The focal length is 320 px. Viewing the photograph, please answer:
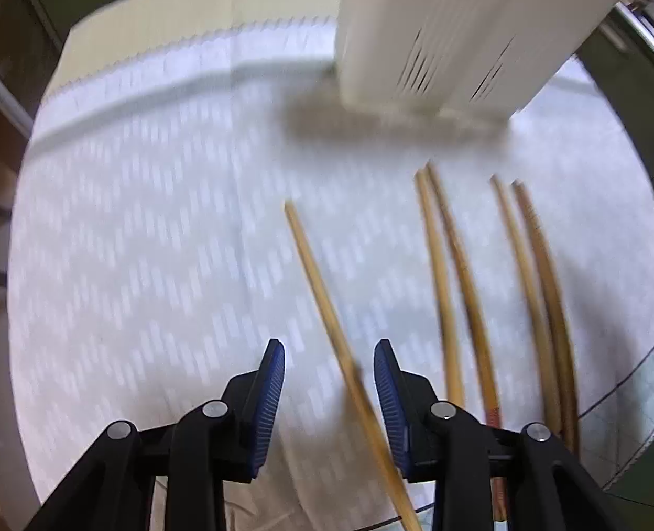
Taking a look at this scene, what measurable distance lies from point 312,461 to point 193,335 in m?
0.085

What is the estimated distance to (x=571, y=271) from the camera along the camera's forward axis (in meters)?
0.176

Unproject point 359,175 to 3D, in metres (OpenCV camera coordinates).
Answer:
(0.018, -0.051, 0.175)

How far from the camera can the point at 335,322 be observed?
15.4cm

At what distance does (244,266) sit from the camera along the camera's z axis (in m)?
0.157

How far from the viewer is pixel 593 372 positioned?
160 mm

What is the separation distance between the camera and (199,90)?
0.183m

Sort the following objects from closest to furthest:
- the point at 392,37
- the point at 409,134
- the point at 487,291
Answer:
the point at 392,37 < the point at 487,291 < the point at 409,134

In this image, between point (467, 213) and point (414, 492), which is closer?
point (414, 492)

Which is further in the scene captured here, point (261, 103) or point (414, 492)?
point (261, 103)

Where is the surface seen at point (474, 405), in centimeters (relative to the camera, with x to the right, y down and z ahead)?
(8.0, 7.5, 14.9)

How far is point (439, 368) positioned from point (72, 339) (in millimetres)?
202

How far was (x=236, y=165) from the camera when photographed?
17.0 cm

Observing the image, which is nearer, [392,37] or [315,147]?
[392,37]

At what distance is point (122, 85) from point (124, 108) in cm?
3.1

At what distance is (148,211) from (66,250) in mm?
62

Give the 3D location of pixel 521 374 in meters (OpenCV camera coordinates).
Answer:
(0.114, 0.063, 0.156)

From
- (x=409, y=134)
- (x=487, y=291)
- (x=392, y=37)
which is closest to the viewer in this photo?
(x=392, y=37)

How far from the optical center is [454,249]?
17.0cm

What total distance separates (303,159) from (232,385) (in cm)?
12.8

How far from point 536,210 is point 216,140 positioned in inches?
8.33

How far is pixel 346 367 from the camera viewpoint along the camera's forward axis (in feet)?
0.489

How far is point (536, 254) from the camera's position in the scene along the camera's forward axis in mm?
175
